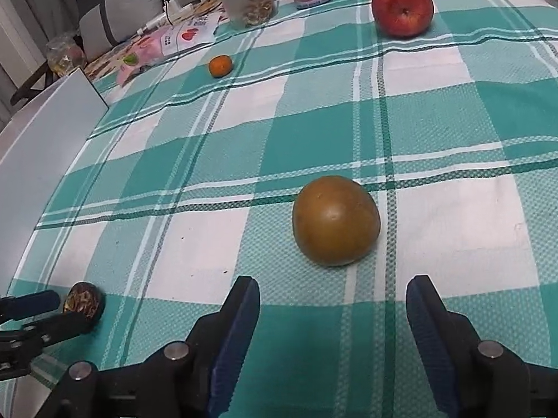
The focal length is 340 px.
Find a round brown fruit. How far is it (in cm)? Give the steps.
Pixel: (336, 221)
Opposite edges: (336, 175), (336, 265)
Size in pixels = 265 - 175 = 90 px
Physical size ≈ 4.8 cm
Distance from the camera = focal length × physical size / size in pixels = 340 × 4.8 / 90 = 18.1 cm
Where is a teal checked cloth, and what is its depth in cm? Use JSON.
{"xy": [524, 163], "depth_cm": 19.7}
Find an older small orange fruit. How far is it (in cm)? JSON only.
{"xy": [221, 65], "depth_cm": 39.6}
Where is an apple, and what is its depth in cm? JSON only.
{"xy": [401, 3], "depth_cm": 30.4}
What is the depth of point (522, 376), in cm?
6.3
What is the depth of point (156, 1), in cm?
123.2
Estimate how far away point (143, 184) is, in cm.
30.7
